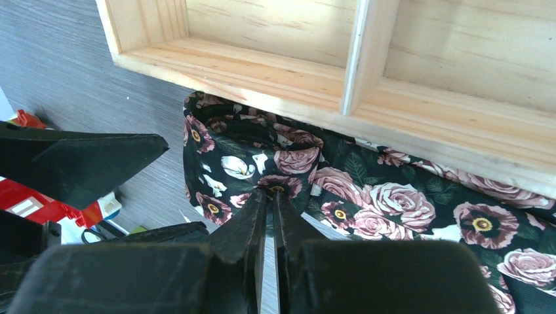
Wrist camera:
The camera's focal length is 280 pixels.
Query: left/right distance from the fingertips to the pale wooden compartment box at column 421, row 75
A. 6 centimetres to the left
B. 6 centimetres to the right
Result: B
